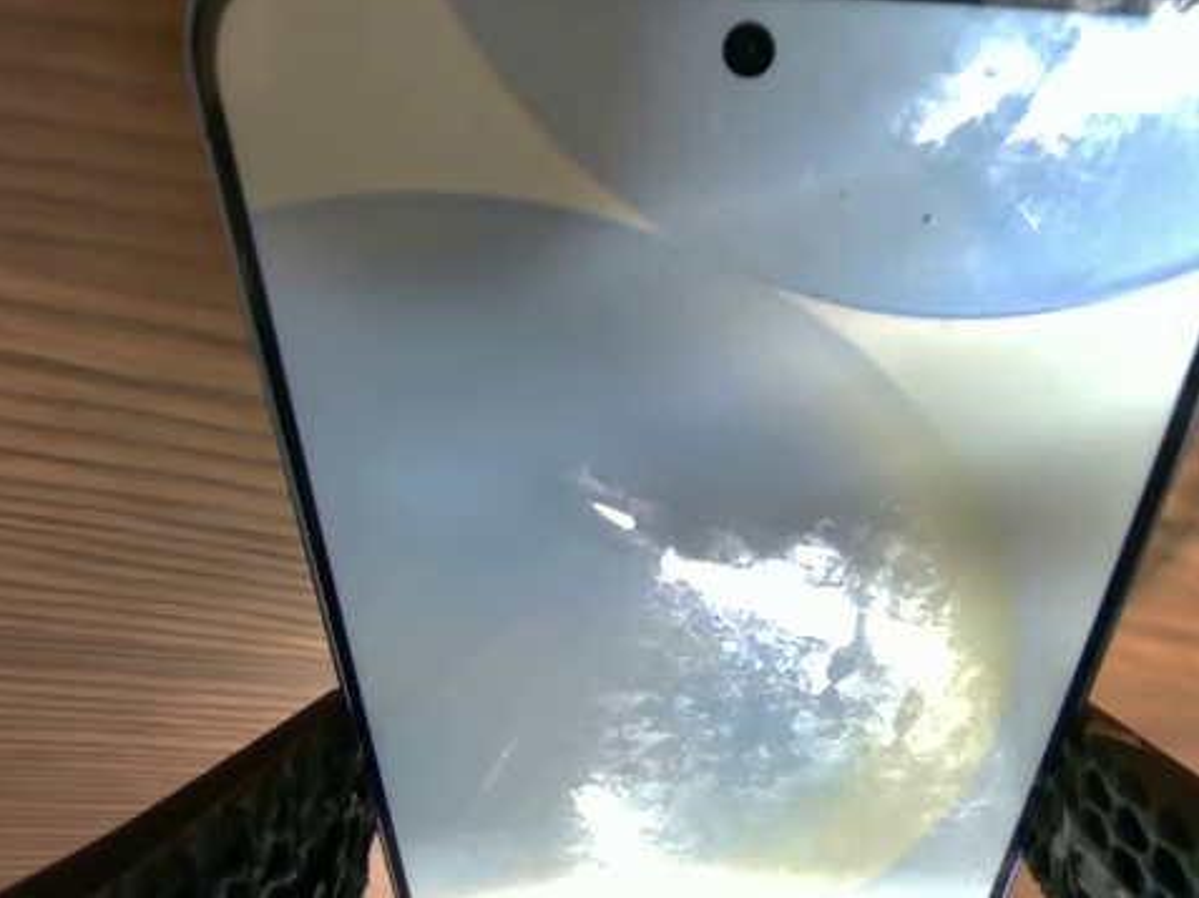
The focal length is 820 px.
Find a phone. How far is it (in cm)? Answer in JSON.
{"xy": [750, 277], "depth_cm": 6.1}
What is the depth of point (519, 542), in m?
0.072
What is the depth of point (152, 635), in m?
0.154
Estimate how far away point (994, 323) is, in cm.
6.2
